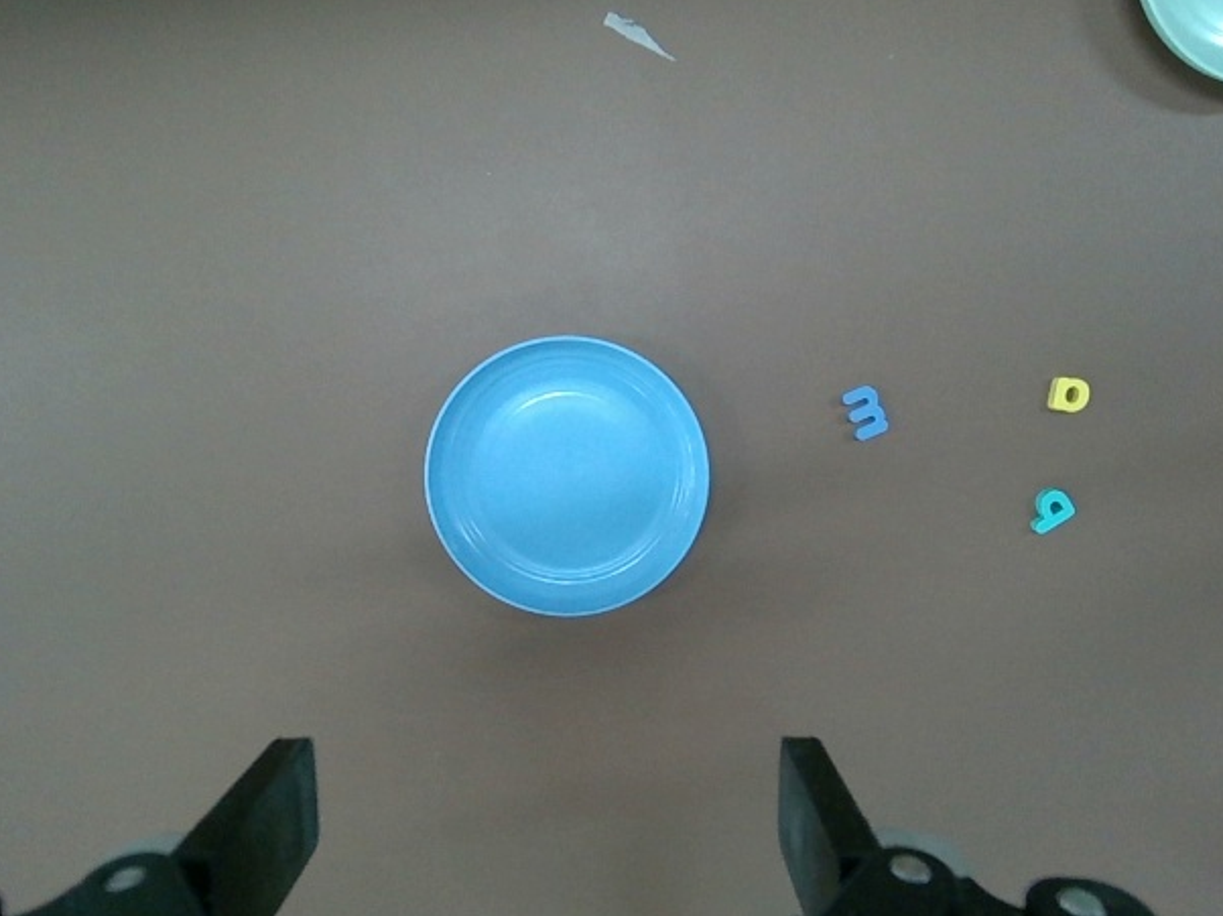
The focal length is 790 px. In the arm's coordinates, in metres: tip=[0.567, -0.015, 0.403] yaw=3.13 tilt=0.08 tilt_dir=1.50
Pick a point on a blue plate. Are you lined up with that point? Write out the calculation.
Blue plate: pixel (567, 470)
Where the gripper would land: (587, 452)
Gap right in the image ≈ -0.015 m
Gap up in the image ≈ -0.013 m
Image right, in the arm's axes = (cos(yaw), sin(yaw)) = (cos(3.13), sin(3.13)) = (-1.000, 0.012)
Image up, in the arm's axes = (-sin(yaw), cos(yaw)) = (-0.012, -1.000)
Move = gap right × image right + gap up × image up = -0.015 × (-1.000, 0.012) + (-0.013) × (-0.012, -1.000) = (0.015, 0.013) m
Goal = tip + move = (0.567, -0.015) + (0.015, 0.013) = (0.582, -0.002) m
Length of the move = √(0.015² + 0.013²) = 0.01985 m
Lined up (within 0.02 m)? 0.01985 < 0.02, so yes
